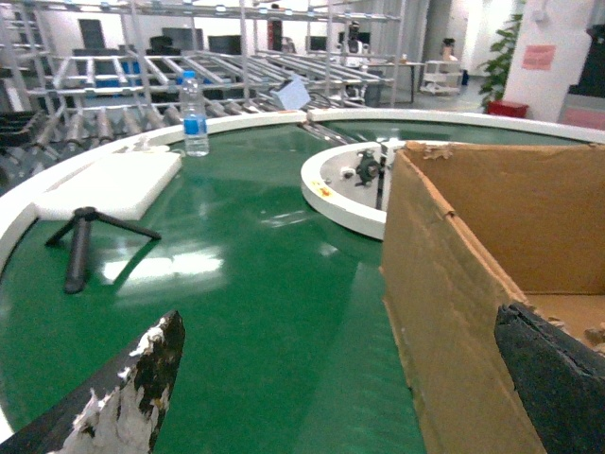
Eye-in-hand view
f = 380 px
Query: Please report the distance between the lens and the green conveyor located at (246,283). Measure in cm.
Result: Around 53.1 centimeters
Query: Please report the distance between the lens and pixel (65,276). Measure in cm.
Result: Around 51.5 centimeters
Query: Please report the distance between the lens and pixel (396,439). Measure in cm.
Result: Around 32.8 centimeters
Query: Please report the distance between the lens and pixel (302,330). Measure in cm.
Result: Around 44.8 centimeters
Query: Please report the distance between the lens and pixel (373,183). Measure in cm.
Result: Around 109.5 centimeters
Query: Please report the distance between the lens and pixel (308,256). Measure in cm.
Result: Around 59.5 centimeters
